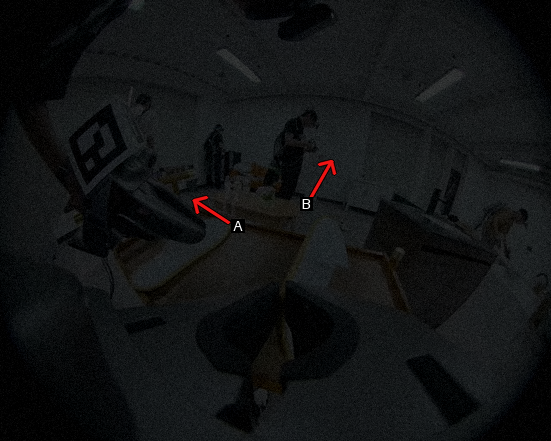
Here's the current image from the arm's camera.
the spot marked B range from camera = 2.91 m
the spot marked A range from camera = 2.40 m
